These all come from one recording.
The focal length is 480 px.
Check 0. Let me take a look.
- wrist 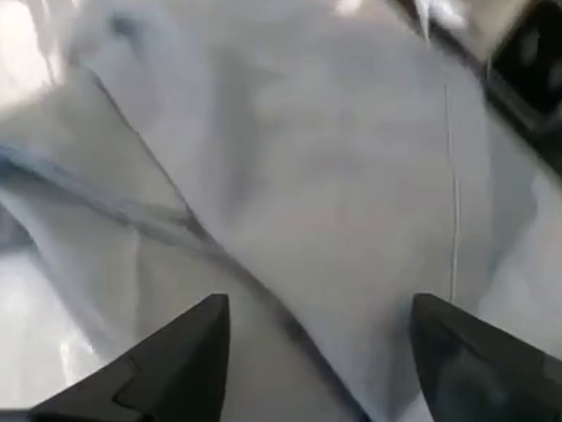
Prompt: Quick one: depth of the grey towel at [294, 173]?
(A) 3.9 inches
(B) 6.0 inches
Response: (B)

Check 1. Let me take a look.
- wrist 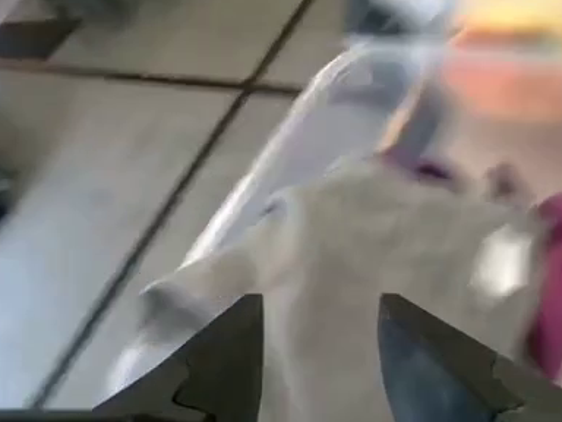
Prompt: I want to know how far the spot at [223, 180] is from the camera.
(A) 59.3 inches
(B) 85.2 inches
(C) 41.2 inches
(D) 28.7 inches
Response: (A)

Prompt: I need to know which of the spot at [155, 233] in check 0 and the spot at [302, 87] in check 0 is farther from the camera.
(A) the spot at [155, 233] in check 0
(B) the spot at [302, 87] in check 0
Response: (B)

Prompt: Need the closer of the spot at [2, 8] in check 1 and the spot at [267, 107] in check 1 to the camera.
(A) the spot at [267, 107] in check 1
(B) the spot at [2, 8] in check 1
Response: (A)

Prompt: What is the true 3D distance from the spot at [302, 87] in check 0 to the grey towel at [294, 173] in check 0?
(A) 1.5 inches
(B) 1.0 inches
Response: (A)

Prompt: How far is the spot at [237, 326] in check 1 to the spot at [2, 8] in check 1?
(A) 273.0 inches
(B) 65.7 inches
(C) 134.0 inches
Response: (C)

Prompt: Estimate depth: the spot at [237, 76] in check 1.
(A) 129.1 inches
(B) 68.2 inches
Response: (B)

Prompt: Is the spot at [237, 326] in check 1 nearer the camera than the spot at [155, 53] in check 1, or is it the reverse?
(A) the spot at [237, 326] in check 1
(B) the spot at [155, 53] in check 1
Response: (A)

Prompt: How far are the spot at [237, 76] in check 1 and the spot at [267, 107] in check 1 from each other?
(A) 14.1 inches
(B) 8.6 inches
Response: (B)

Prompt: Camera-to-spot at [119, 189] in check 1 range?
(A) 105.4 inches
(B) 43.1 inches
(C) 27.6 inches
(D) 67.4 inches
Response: (D)

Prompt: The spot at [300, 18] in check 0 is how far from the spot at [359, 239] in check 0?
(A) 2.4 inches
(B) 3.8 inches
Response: (B)

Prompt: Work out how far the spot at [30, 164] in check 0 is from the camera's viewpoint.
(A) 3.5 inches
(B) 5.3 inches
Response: (B)

